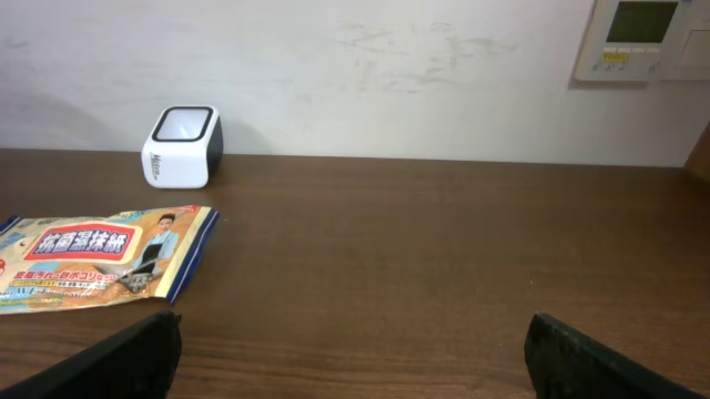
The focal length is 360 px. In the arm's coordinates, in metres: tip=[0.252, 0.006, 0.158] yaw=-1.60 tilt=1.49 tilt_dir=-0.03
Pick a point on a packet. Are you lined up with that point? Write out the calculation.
Packet: at (80, 262)
Going straight down, the gripper lands: below the picture
Error right in the picture ≈ -0.248 m
Error up in the picture ≈ 0.190 m
Picture right, in the arm's axes = (cos(yaw), sin(yaw)) = (cos(-1.60), sin(-1.60)) = (-0.029, -1.000)
Picture up, in the arm's axes = (-sin(yaw), cos(yaw)) = (1.000, -0.029)
Move = error right × picture right + error up × picture up = -0.248 × (-0.029, -1.000) + 0.190 × (1.000, -0.029) = (0.197, 0.242) m
Target = tip + move = (0.252, 0.006) + (0.197, 0.242) = (0.449, 0.248) m
Length of the move = √(0.197² + 0.242²) = 0.312 m
Lined up (within 0.02 m)? 0.312 ≥ 0.02, so no
